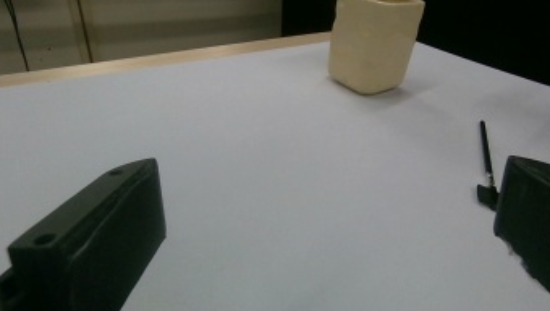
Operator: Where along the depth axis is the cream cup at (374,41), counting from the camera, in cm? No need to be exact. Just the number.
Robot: 38
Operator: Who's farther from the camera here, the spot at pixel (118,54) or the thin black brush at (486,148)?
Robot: spot at pixel (118,54)
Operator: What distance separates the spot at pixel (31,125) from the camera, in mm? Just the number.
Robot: 313
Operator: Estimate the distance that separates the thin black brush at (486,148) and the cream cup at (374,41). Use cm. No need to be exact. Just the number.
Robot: 16
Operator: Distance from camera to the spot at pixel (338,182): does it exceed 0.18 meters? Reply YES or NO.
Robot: YES
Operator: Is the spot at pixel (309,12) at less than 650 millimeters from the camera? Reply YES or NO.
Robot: NO
